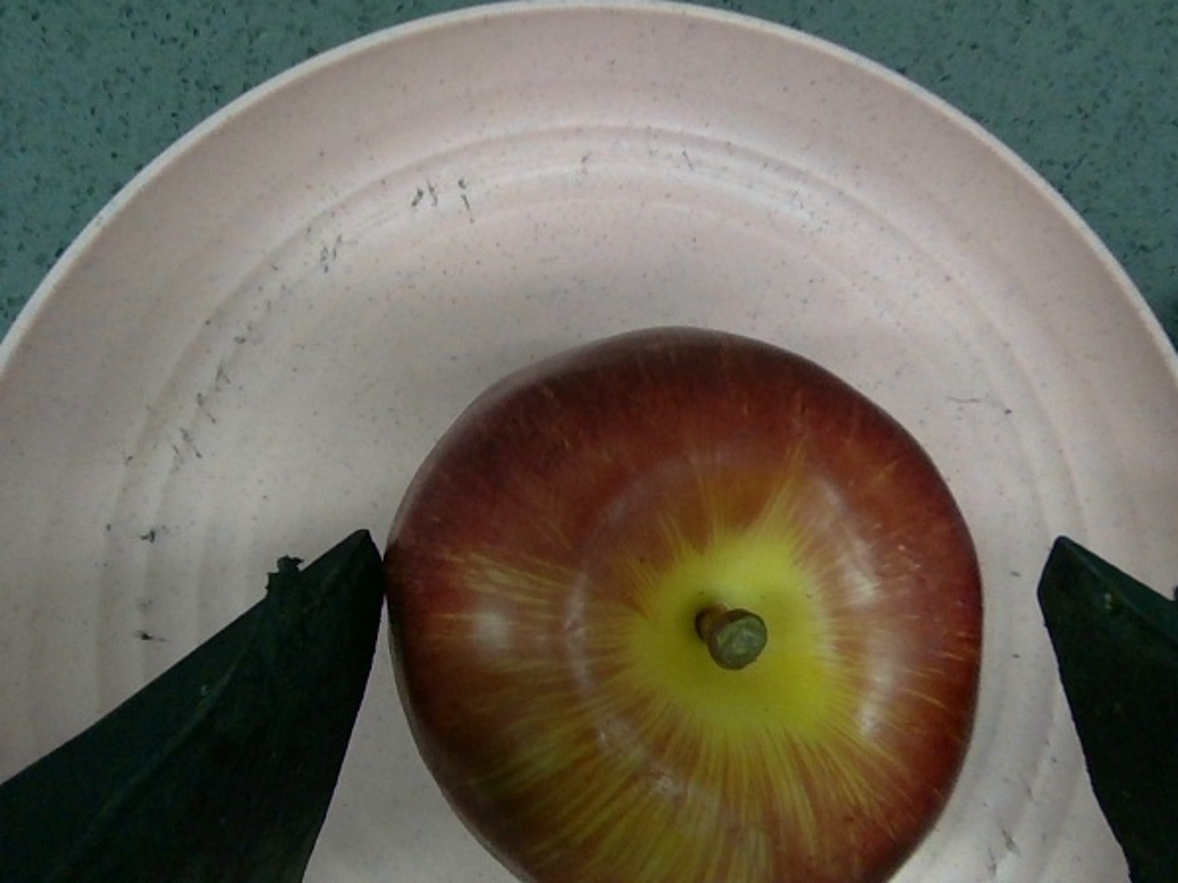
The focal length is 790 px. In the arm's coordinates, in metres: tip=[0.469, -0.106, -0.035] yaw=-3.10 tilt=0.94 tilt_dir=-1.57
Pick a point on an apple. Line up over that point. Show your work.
Apple: at (682, 666)
Spot straight below the gripper: (710, 563)
Gap right in the image ≈ -0.006 m
Gap up in the image ≈ -0.015 m
Image right, in the arm's axes = (cos(yaw), sin(yaw)) = (cos(-3.10), sin(-3.10)) = (-0.999, -0.042)
Image up, in the arm's axes = (-sin(yaw), cos(yaw)) = (0.042, -0.999)
Move = gap right × image right + gap up × image up = -0.006 × (-0.999, -0.042) + (-0.015) × (0.042, -0.999) = (0.005, 0.015) m
Target = tip + move = (0.469, -0.106) + (0.005, 0.015) = (0.474, -0.091) m
Distance to move = √(0.005² + 0.015²) = 0.016 m
Lined up to begin with (within 0.02 m)? 0.016 < 0.02, so yes
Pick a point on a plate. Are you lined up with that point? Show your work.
Plate: at (593, 172)
Spot straight below the gripper: (710, 563)
Gap right in the image ≈ -0.017 m
Gap up in the image ≈ 0.090 m
Image right, in the arm's axes = (cos(yaw), sin(yaw)) = (cos(-3.10), sin(-3.10)) = (-0.999, -0.042)
Image up, in the arm's axes = (-sin(yaw), cos(yaw)) = (0.042, -0.999)
Move = gap right × image right + gap up × image up = -0.017 × (-0.999, -0.042) + 0.090 × (0.042, -0.999) = (0.021, -0.089) m
Target = tip + move = (0.469, -0.106) + (0.021, -0.089) = (0.490, -0.195) m
Distance to move = √(0.021² + (-0.089)²) = 0.091 m
Lined up (within 0.02 m)? 0.091 ≥ 0.02, so no
